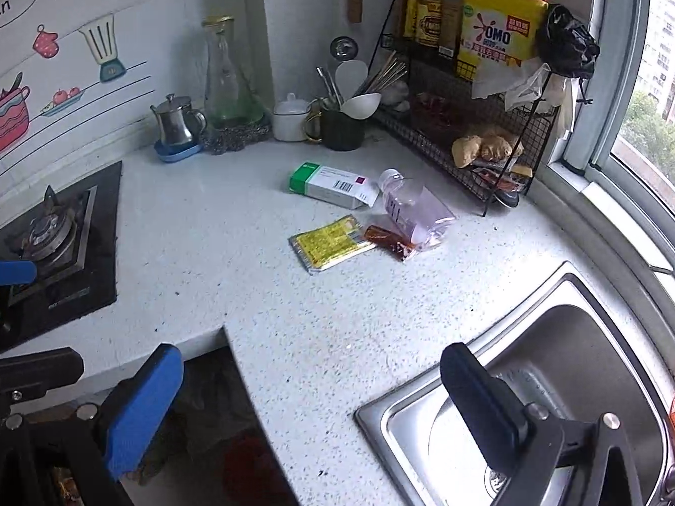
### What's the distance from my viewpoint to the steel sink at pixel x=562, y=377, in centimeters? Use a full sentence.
From where the picture was taken, the steel sink at pixel x=562, y=377 is about 25.7 cm away.

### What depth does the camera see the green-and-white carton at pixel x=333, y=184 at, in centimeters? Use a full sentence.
From the lens, the green-and-white carton at pixel x=333, y=184 is about 43.9 cm away.

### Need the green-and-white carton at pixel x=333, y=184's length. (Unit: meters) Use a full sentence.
The span of the green-and-white carton at pixel x=333, y=184 along its longest direction is 0.135 m.

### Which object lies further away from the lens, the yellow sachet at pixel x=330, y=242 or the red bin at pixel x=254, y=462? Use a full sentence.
Depth comparison of the yellow sachet at pixel x=330, y=242 and the red bin at pixel x=254, y=462: the farther is the red bin.

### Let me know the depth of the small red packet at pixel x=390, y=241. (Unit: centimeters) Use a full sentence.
The small red packet at pixel x=390, y=241 appears at a camera distance of 38.2 cm.

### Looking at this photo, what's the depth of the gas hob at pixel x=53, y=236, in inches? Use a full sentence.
From the lens, the gas hob at pixel x=53, y=236 is about 15.1 in away.

